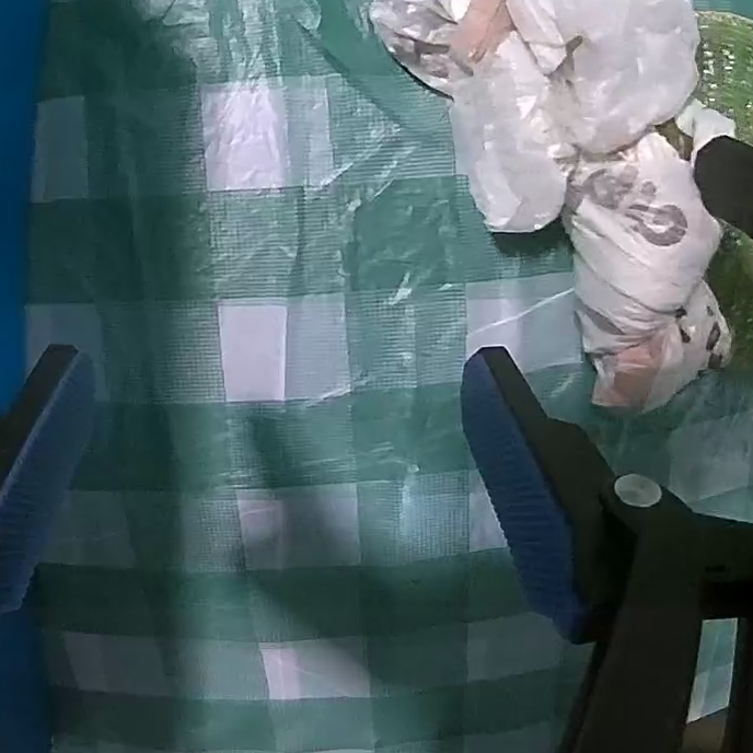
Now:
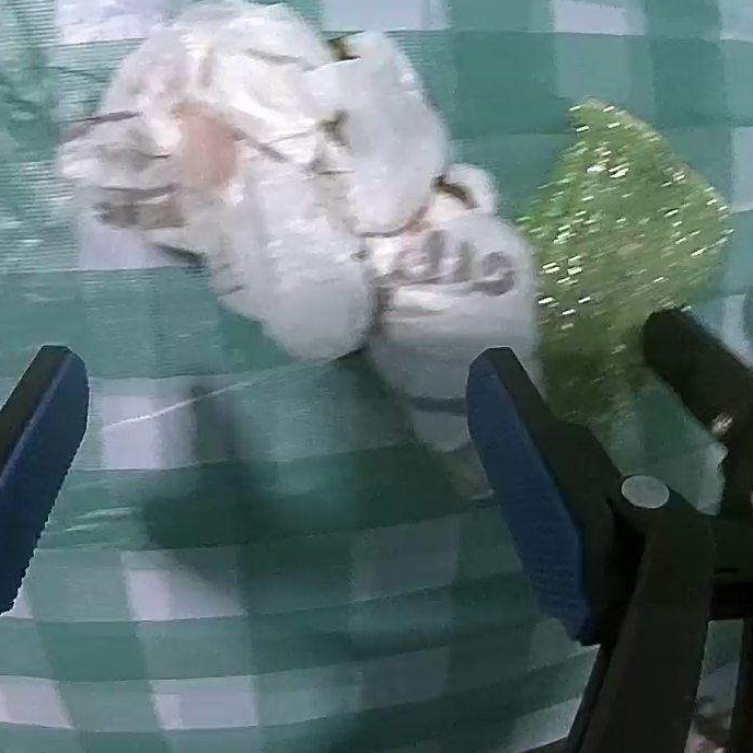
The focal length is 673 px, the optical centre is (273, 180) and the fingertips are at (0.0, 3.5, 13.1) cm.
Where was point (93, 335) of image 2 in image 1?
[465, 238]
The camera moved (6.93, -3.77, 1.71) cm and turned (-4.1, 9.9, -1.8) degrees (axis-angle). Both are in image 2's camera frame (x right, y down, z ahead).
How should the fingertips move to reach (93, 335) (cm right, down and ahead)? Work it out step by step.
Match in image 1: (465, 238)
Lens distortion: small
Without the rotation = (465, 238) rotated by (4.1, -9.9, 1.8) degrees = (342, 192)
Shift in x = 342 - 93 = 249 px
Pixels from centre = 342 - 273 = 69 px
Depth = (focal length * move right - pixels from centre * move ahead) / shift = (673 * 6.93 - 69 * 1.71) / 249 = (4663.89 - 117.99) / 249 = 4545.9 / 249 = 18.3 cm
Right of the camera ≈ -5.1 cm
Down from the camera ≈ 4.4 cm
From the fingertips = (right, down, depth) - fingertips = (-5.1, 4.4, 18.3) - (0.0, 3.5, 13.1) = (-5.1, 0.9, 5.2) cm
Is that point where the fingertips would close? no
